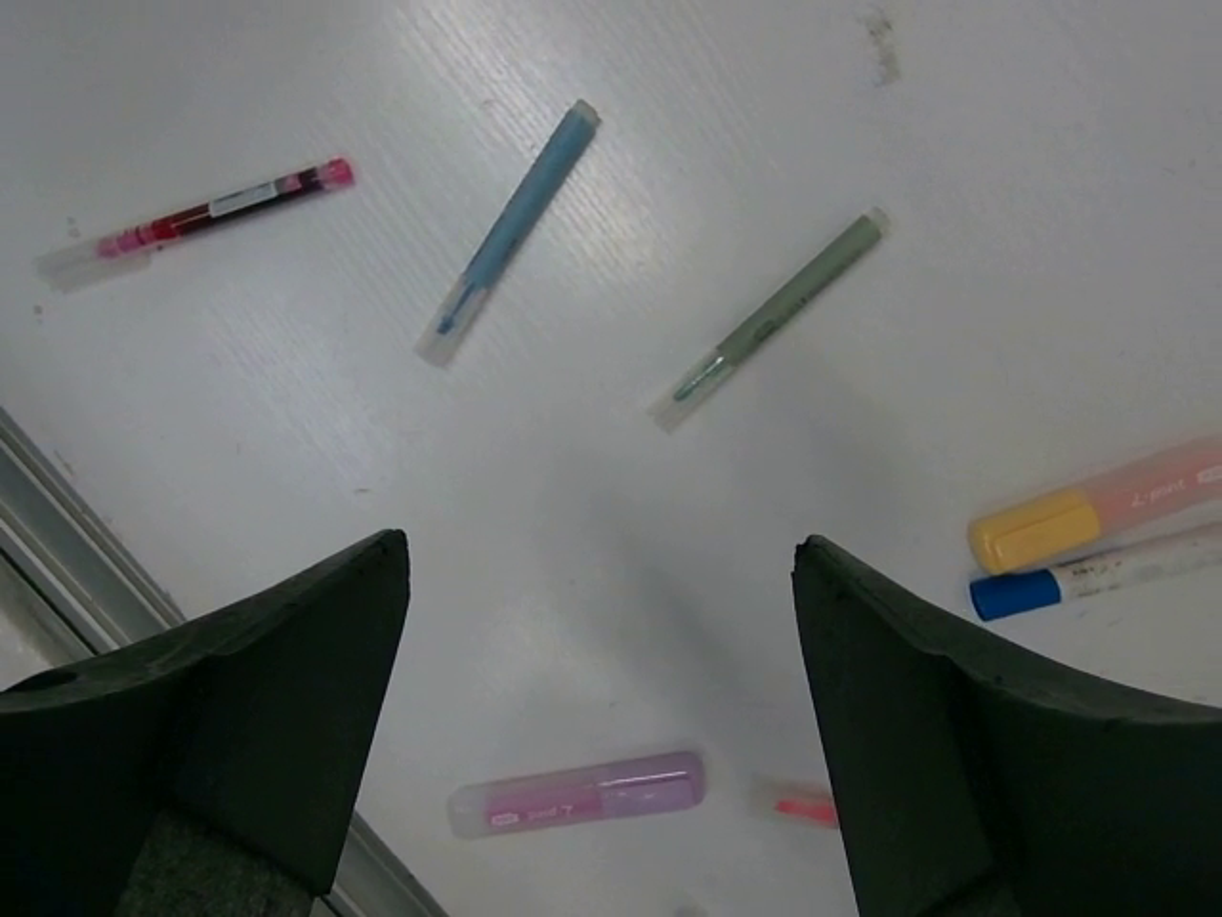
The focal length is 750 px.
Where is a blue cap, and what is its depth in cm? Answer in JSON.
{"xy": [999, 597], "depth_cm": 30.5}
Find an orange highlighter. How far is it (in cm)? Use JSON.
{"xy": [1177, 478], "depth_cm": 29.8}
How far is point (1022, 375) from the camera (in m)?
0.30
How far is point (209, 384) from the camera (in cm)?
32.3
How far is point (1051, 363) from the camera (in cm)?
29.6
